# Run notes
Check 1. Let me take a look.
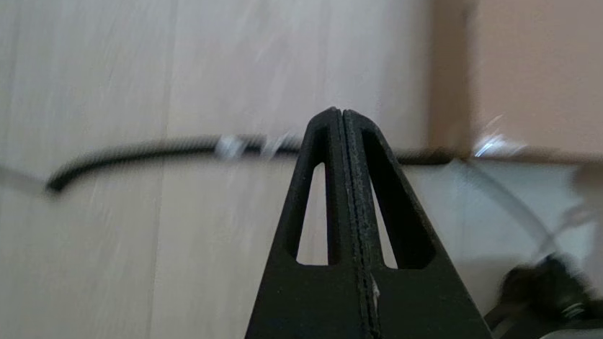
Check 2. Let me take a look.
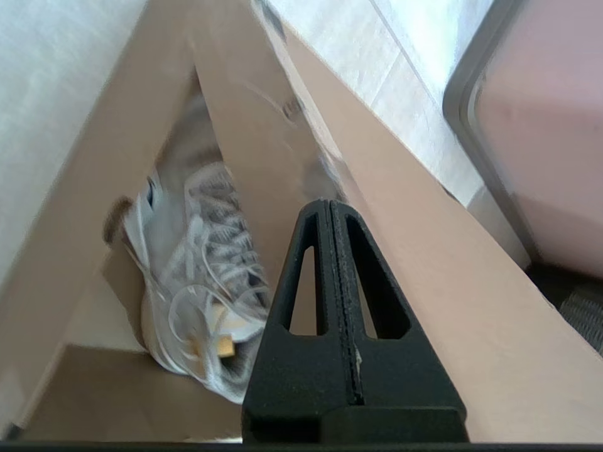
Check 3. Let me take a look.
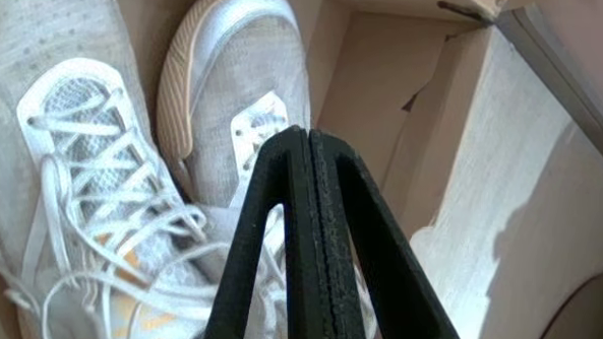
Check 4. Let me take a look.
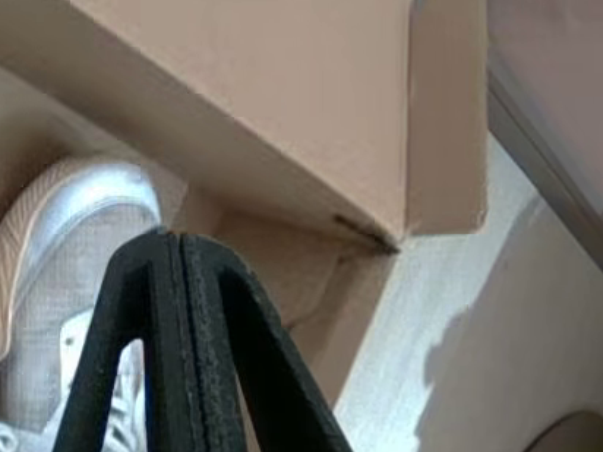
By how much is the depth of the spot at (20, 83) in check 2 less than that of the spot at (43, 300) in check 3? 0.042m.
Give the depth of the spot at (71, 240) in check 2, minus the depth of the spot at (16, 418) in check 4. -0.148m.
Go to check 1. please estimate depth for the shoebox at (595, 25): About 0.498m.
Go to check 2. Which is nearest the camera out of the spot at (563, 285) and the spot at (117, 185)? The spot at (117, 185).
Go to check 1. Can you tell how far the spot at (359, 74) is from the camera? About 0.606m.
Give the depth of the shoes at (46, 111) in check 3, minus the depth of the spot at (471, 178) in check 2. -0.436m.
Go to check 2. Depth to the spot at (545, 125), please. About 0.497m.
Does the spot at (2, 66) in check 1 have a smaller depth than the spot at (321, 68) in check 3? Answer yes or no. No.
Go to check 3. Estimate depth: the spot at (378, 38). About 0.448m.
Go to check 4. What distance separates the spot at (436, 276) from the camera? About 0.723m.
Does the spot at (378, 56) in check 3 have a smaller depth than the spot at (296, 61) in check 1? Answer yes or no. Yes.
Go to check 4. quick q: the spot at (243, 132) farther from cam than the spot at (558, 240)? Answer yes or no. No.
